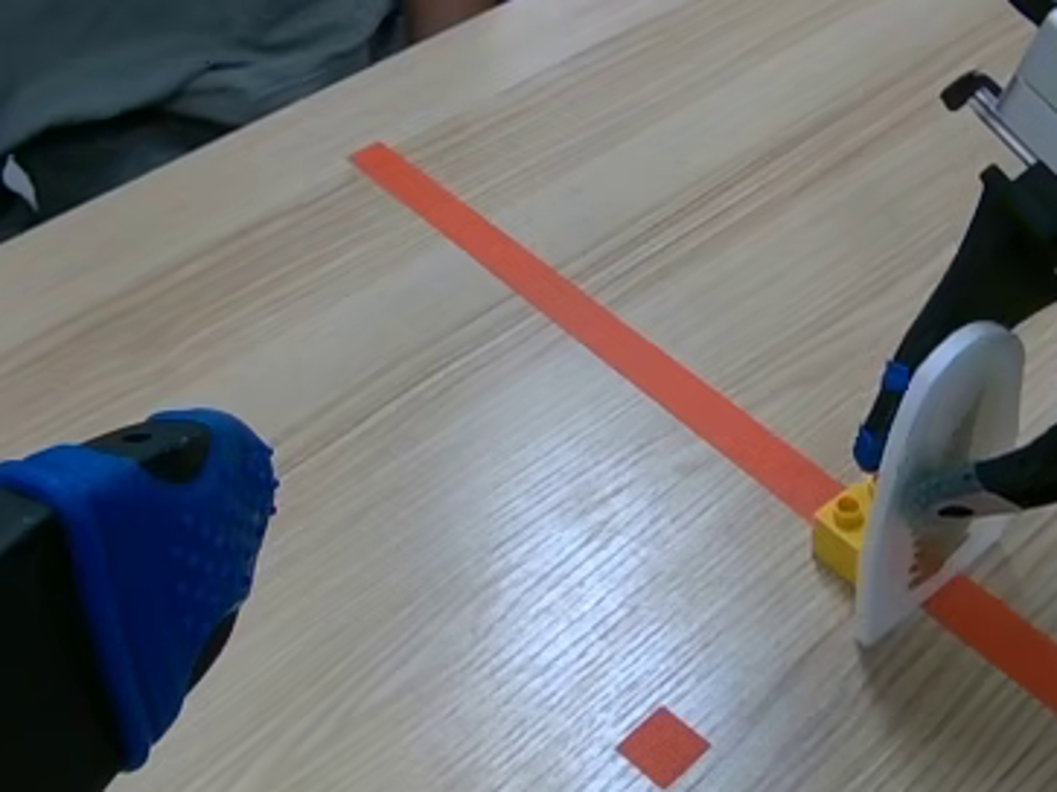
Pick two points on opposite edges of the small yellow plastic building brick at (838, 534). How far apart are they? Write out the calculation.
Actual size ≈ 2.6 cm
Opposite edges: (831, 570), (848, 487)
Apparent size = √((848 − 831)² + (570 − 487)²) = 85 px
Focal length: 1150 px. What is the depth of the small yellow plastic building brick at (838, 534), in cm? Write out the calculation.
Distance = focal length × actual size / apparent size = 1150 × 2.6 / 85 = 35.2 cm
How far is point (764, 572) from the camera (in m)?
0.36
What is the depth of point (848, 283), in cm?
44.0
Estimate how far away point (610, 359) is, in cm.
42.2
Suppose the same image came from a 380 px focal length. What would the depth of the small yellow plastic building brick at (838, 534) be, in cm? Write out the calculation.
Distance = focal length × actual size / apparent size = 380 × 2.6 / 85 = 11.6 cm
